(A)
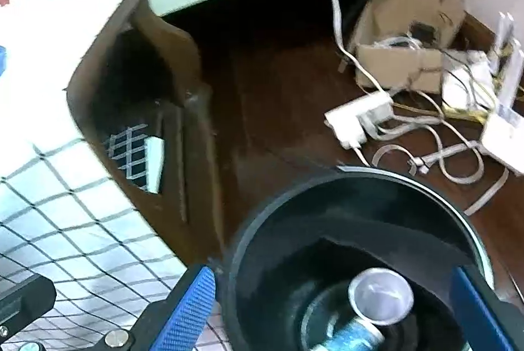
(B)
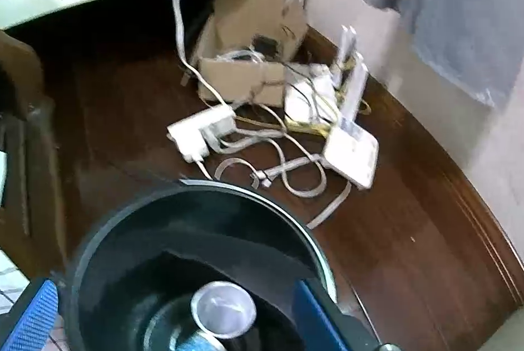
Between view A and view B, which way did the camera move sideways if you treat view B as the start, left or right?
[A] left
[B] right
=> [A] left
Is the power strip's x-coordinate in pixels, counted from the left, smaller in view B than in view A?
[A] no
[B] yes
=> [B] yes
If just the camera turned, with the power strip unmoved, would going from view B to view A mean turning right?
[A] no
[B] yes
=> [A] no
